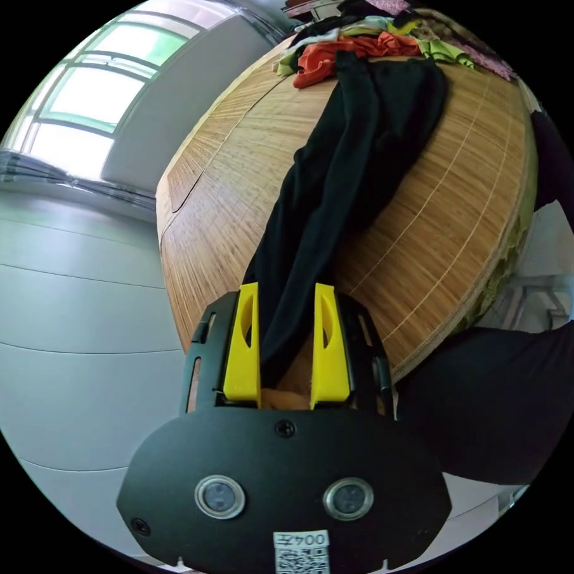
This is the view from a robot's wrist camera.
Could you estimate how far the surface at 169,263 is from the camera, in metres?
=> approximately 0.536 metres
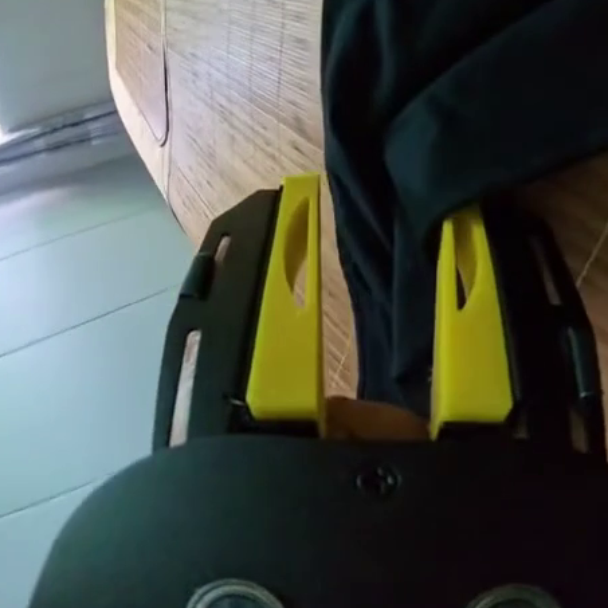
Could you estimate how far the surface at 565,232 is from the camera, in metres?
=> approximately 0.144 metres
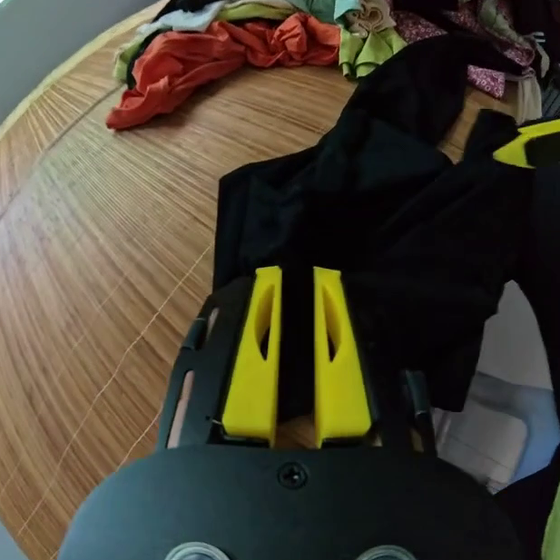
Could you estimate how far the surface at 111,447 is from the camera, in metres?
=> approximately 0.219 metres
